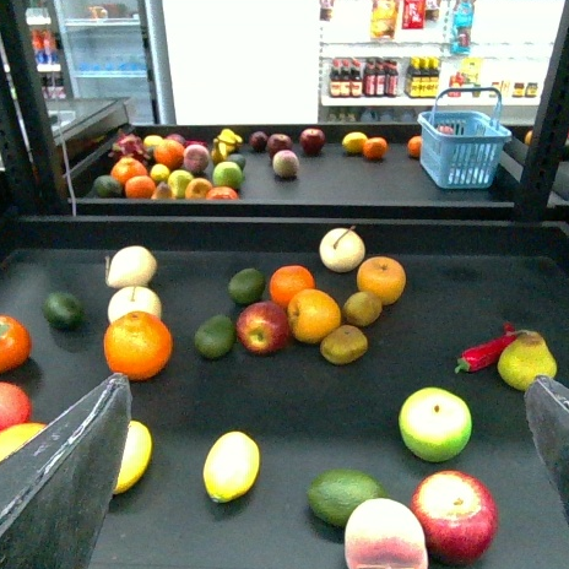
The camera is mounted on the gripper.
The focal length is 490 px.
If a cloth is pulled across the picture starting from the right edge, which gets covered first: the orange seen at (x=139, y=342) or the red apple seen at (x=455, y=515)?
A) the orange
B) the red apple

B

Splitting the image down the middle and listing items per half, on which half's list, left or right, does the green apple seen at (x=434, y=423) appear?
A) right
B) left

A

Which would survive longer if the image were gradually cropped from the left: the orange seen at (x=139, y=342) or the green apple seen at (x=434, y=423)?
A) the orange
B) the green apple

B

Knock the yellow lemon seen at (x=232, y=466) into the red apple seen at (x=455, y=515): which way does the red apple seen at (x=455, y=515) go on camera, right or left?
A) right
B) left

A

